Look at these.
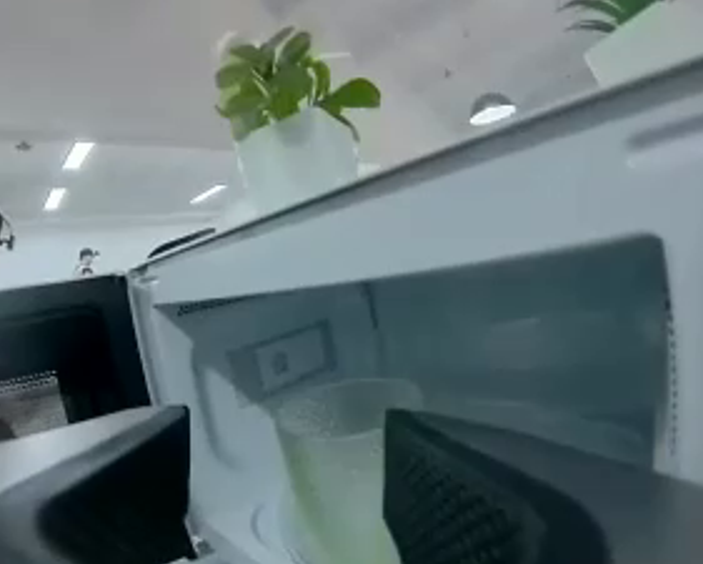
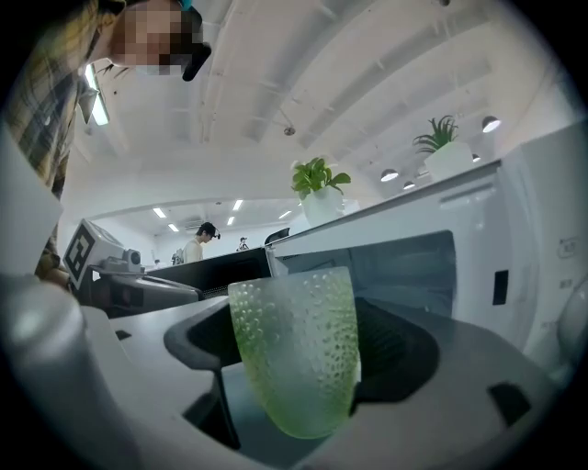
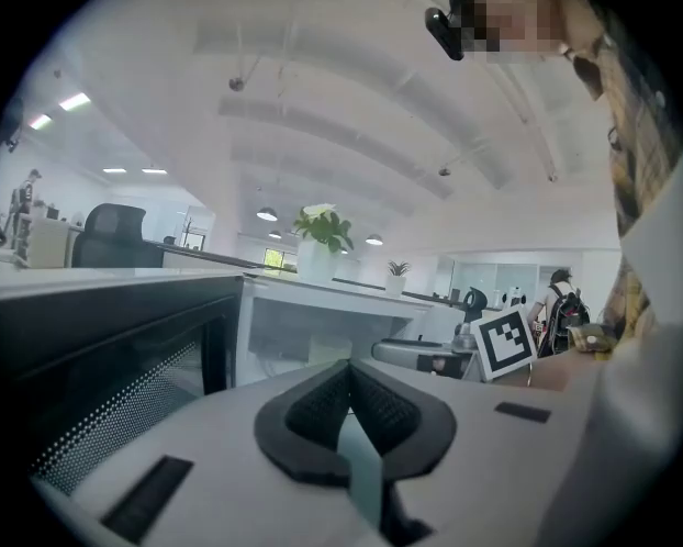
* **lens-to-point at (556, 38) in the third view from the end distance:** 150 inches
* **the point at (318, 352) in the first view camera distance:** 16 inches
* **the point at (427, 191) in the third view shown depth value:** 142 inches
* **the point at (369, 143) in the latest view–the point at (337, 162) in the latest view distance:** 34 inches
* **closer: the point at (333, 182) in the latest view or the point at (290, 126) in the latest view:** The point at (290, 126) in the latest view
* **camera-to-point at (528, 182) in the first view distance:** 4 inches
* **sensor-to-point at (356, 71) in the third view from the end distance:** 168 inches
